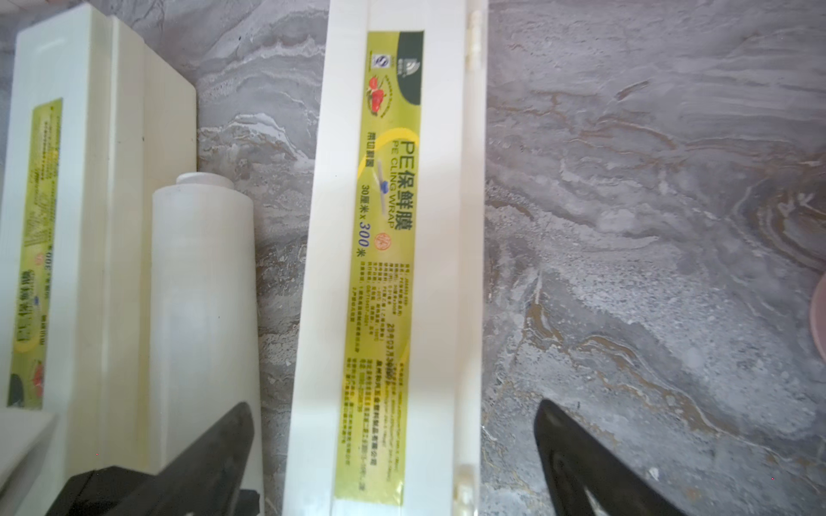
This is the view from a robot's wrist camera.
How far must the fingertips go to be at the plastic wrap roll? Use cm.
16.4 centimetres
